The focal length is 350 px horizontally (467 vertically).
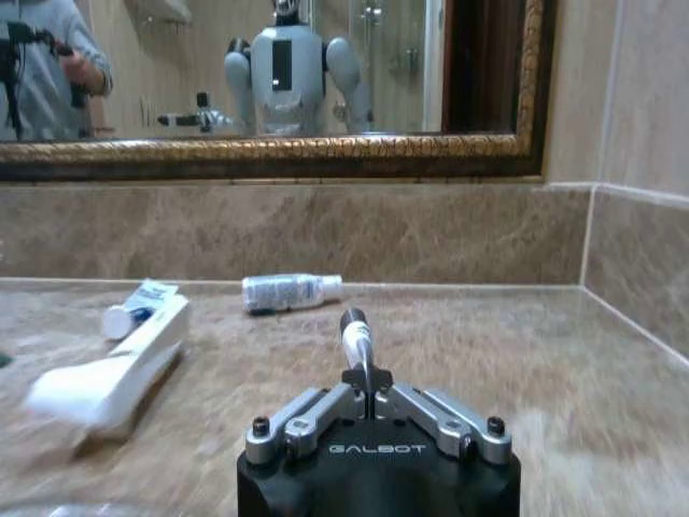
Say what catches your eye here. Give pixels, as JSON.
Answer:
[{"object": "thin white stick", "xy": [355, 335]}]

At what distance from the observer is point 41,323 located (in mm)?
476

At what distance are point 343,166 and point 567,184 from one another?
0.342m

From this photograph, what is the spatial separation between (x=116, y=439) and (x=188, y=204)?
1.140 ft

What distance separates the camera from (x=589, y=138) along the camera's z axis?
0.515m

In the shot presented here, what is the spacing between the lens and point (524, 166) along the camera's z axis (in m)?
0.523

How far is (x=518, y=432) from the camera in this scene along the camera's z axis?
0.284 metres

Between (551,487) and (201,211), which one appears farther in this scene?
(201,211)

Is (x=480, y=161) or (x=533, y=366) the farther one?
(x=480, y=161)

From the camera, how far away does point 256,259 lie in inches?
22.98

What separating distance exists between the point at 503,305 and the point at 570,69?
27.4 centimetres

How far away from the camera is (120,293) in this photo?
562mm

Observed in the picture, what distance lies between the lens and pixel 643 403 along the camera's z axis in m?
0.311

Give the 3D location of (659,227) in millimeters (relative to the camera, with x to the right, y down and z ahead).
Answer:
(362, -32, 402)

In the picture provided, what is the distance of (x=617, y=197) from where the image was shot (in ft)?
1.543

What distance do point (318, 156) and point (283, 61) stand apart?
2.455 feet

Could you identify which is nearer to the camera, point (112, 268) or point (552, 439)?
point (552, 439)

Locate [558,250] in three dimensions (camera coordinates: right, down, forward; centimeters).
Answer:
(32.9, -1.7, 54.0)
